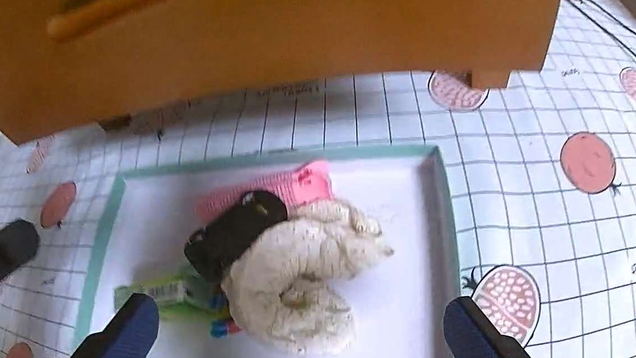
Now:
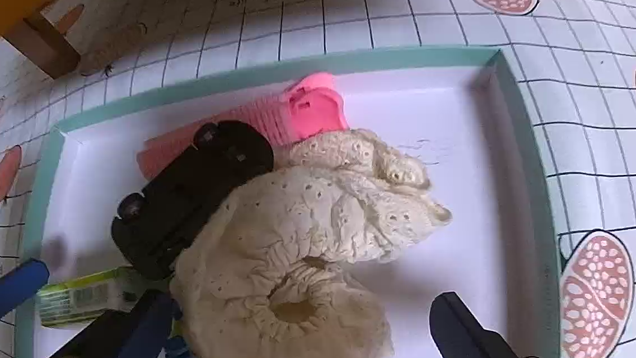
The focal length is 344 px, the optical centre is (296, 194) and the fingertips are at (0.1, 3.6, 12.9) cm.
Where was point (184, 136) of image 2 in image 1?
[227, 196]
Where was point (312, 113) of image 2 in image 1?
[312, 187]
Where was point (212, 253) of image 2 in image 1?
[249, 266]
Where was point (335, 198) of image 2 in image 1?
[323, 239]
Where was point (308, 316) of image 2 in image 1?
[303, 306]
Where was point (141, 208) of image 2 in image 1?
[204, 238]
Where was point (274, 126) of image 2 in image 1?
[288, 194]
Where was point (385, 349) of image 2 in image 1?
[350, 333]
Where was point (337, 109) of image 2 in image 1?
[327, 186]
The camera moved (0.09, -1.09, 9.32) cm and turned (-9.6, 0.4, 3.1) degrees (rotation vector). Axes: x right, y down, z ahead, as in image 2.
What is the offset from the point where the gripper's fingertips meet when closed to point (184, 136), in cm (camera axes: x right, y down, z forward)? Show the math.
In image 1: (227, 196)
Lens distortion: too large to triangulate
Estimated depth ≈ 15.8 cm
Right of the camera ≈ -5.4 cm
Down from the camera ≈ -2.8 cm
From the fingertips = (right, down, depth) − fingertips = (-5.4, -2.8, 15.8) − (0.1, 3.6, 12.9) = (-5.5, -6.4, 2.9) cm
Between the fingers? no
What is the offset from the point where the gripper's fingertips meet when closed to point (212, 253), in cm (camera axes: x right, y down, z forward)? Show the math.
In image 1: (249, 266)
Lens distortion: small
Without the rotation = (249, 266) rotated by (9.6, -0.4, -3.1) degrees = (250, 210)
Shift in y = 210 − 253 = -43 px
Pixels from centre = 210 − 194 = 16 px
Depth = (focal length × move down − pixels from centre × move ahead) ÷ shift = (344 × (-1.09) − 16 × 9.32) ÷ (-43) = (-374.96 − 149.12) ÷ (-43) = -524.08 ÷ (-43) = 12.2 cm
Right of the camera = (x − centre x) × depth ÷ focal length = (212 − 296) × 12.2 ÷ 344 = -3.0 cm
Down from the camera = (y − centre y) × depth ÷ focal length = (253 − 194) × 12.2 ÷ 344 = 2.1 cm
From the fingertips = (right, down, depth) − fingertips = (-3.0, 2.1, 12.2) − (0.1, 3.6, 12.9) = (-3.1, -1.5, -0.7) cm
Between the fingers? maybe
